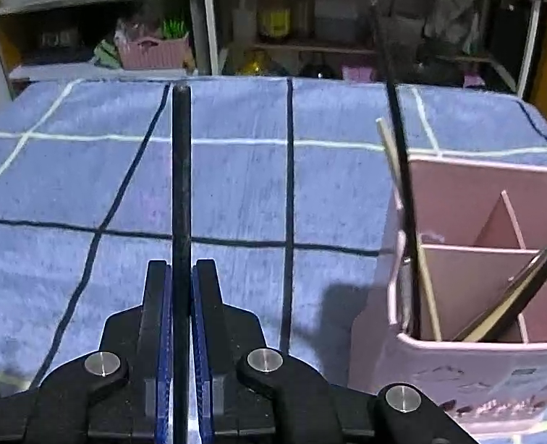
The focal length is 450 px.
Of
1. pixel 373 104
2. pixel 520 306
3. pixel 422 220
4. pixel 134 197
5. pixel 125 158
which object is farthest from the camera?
pixel 373 104

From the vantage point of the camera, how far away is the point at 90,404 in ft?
0.227

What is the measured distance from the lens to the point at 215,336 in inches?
3.59

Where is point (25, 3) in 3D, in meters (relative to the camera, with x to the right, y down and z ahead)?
(-0.736, -0.665, 1.083)

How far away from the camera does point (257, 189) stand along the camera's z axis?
417 mm

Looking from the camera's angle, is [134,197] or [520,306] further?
[134,197]

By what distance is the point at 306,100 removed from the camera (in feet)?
1.744

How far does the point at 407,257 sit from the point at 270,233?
0.188 metres

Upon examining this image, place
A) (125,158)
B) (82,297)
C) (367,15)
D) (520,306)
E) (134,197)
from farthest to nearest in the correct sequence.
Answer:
(367,15) → (125,158) → (134,197) → (82,297) → (520,306)

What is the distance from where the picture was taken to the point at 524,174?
8.96 inches

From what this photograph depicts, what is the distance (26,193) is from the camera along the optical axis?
0.407 metres

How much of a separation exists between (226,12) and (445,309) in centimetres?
138.3

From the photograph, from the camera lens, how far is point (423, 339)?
222 mm

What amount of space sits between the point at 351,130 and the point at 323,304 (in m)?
0.240

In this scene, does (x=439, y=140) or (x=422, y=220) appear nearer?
(x=422, y=220)

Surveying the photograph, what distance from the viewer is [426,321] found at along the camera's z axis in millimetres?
220

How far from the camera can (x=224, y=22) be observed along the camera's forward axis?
136.9cm

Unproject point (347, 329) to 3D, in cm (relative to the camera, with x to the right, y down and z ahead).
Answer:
(5.5, 7.7, 31.3)

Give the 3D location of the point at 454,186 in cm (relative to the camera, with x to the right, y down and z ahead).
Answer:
(10.3, -1.7, 23.7)

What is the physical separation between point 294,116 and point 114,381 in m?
0.468

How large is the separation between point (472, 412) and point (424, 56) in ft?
4.435

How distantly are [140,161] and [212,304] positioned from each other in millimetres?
381

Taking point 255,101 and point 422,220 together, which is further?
point 255,101
